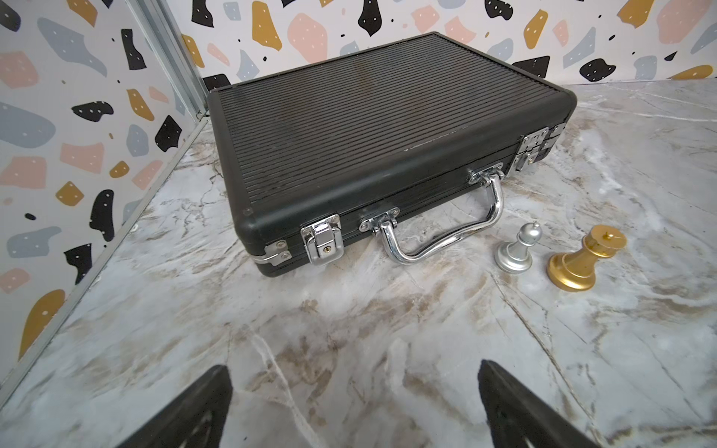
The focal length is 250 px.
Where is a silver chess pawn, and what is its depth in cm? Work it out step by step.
Location: (514, 258)
Endpoints: (500, 267), (541, 234)
Span in pixels = sqrt((541 - 500)**2 + (267 - 234)**2) = 53 px
Real span ~ 3.6 cm
Distance from the camera = focal length * real span / span in pixels = 250 * 3.6 / 53 = 17.0 cm
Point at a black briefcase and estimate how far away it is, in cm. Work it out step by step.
Location: (357, 139)
Endpoints: (228, 198), (574, 107)
Span in pixels = sqrt((574 - 228)**2 + (198 - 107)**2) = 358 px
Real span ~ 28.8 cm
Distance from the camera = focal length * real span / span in pixels = 250 * 28.8 / 358 = 20.1 cm
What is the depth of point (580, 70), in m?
0.384
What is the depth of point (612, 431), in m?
0.136
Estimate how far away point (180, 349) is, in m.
0.176
